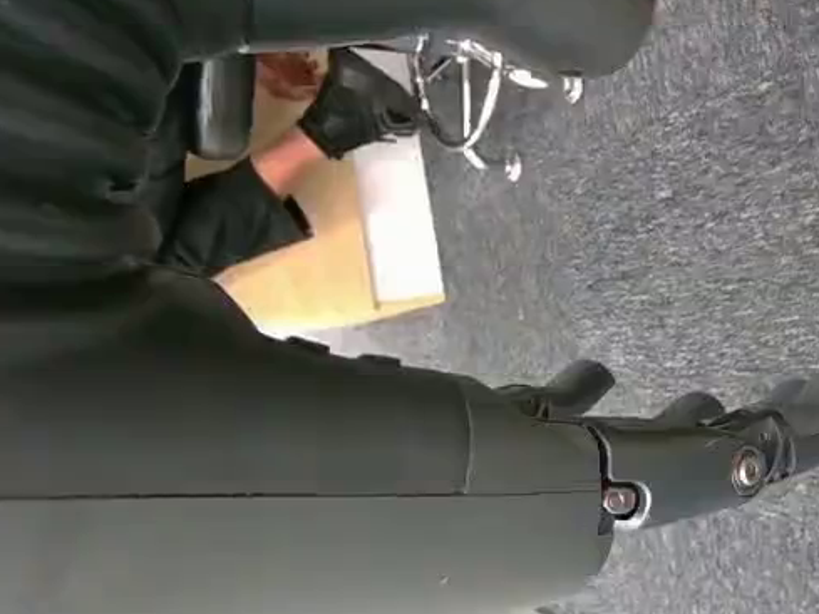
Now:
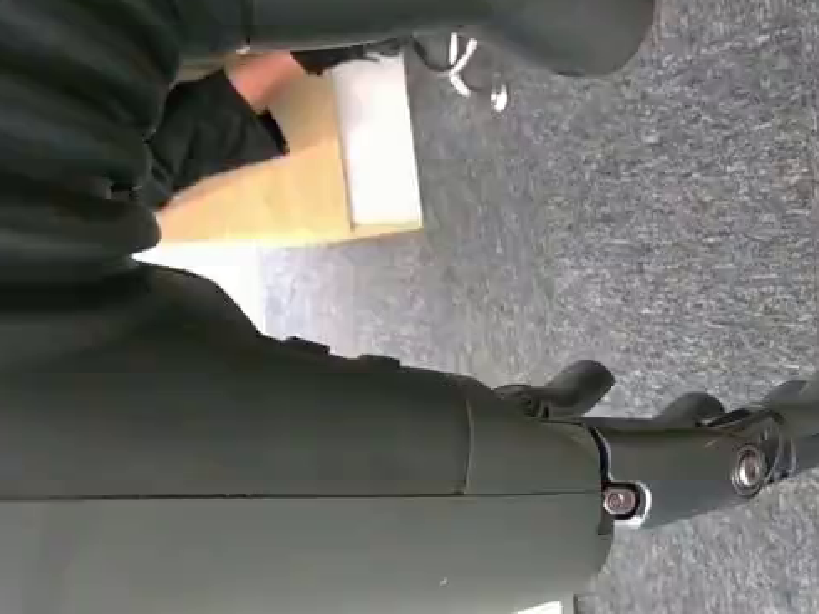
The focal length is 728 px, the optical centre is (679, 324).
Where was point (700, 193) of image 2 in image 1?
[716, 242]
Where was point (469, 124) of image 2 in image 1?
[486, 196]
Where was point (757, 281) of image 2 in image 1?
[780, 325]
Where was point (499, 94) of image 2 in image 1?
[513, 165]
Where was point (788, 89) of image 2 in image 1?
[795, 132]
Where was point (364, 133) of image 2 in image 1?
[384, 214]
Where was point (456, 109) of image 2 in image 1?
[472, 183]
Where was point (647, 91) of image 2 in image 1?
[656, 147]
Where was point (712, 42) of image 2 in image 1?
[717, 95]
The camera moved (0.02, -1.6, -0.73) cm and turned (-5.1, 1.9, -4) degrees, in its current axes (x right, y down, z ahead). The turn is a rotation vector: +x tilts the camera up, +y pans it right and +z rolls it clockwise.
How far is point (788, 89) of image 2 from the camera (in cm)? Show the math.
Match in image 1: (795, 132)
Lens distortion: small
Corrected for the turn = (795, 132) rotated by (5.1, -1.9, 4) degrees = (789, 70)
Disparity in y = 70 − 89 = -19 px
Pixels from centre = 70 − 324 = -254 px
Depth = (focal length × move down − pixels from centre × move ahead) ÷ disparity = (728 × (-1.6) − (-254) × (-0.73)) ÷ (-19) = (-1164.8 − 185.42) ÷ (-19) = -1350.22 ÷ (-19) = 71.1 cm
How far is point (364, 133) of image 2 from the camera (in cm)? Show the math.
Match in image 1: (384, 214)
Lens distortion: small
Corrected for the turn = (384, 214) rotated by (5.1, -1.9, 4) degrees = (361, 123)
Disparity in y = 123 − 133 = -10 px
Pixels from centre = 123 − 324 = -201 px
Depth = (focal length × move down − pixels from centre × move ahead) ÷ disparity = (728 × (-1.6) − (-201) × (-0.73)) ÷ (-10) = (-1164.8 − 146.73) ÷ (-10) = -1311.53 ÷ (-10) = 131.2 cm
